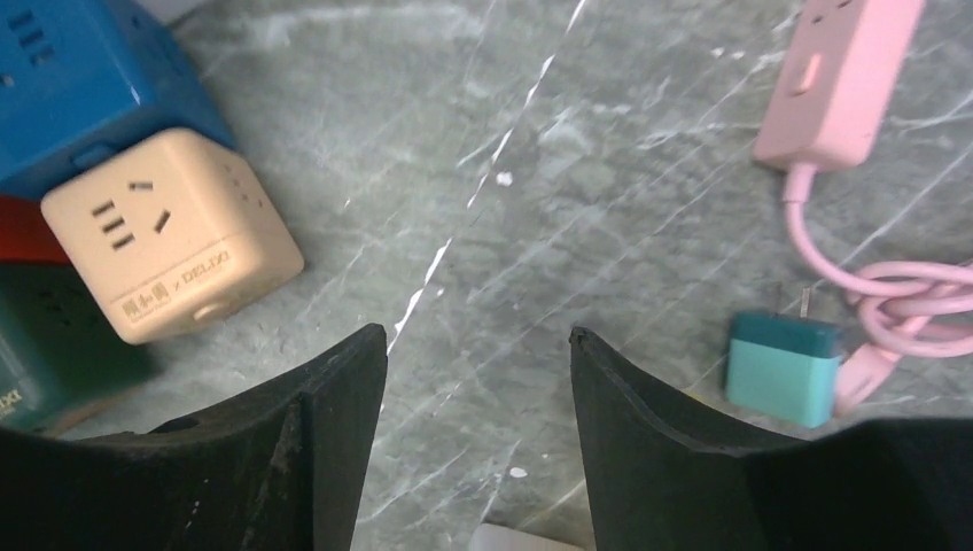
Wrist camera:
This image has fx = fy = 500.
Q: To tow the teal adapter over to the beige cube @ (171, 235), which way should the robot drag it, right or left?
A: Left.
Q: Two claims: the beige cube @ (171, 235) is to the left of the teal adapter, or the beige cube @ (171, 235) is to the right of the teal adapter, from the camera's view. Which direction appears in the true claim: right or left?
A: Left.
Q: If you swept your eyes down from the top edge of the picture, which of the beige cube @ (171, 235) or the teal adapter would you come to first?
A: The beige cube.
